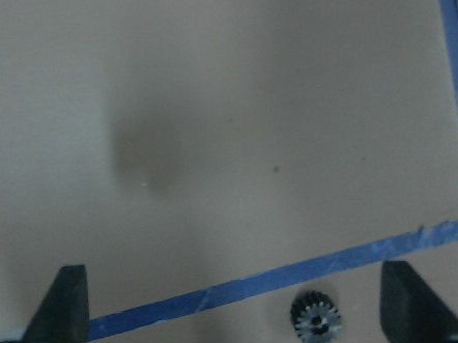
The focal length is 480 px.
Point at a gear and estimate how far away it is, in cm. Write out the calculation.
Pixel: (316, 316)
Opposite edges: (294, 329), (336, 308)
Size in pixels = √((336 - 294)² + (329 - 308)²) = 47 px
Actual size ≈ 2.2 cm
Depth = focal length × actual size / size in pixels = 480 × 2.2 / 47 = 22.5 cm
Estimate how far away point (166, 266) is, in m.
0.221
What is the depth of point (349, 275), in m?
0.226
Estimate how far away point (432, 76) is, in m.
0.222
